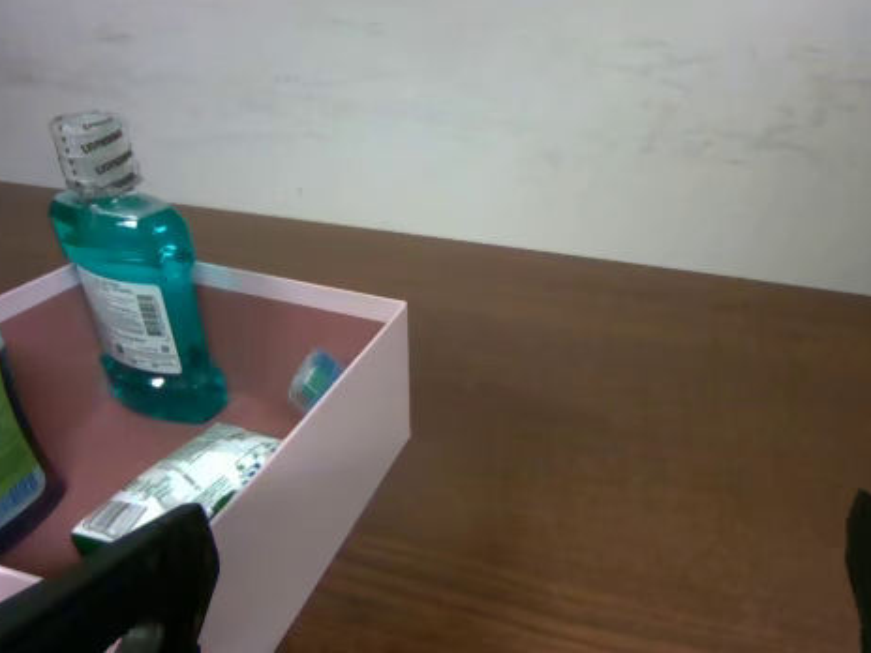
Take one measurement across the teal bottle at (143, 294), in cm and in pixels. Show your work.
Actual size ≈ 17.4 cm
Edge pixels: (81, 115), (188, 421)
Size in pixels = √((188 - 81)² + (421 - 115)²) = 324 px
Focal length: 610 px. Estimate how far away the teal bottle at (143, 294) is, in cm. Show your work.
Distance from the camera = focal length × actual size / size in pixels = 610 × 17.4 / 324 = 32.8 cm
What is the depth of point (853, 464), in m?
0.38
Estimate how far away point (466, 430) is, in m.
0.38
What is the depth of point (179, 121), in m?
0.64
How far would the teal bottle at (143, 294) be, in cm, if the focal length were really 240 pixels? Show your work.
Distance from the camera = focal length × actual size / size in pixels = 240 × 17.4 / 324 = 12.9 cm
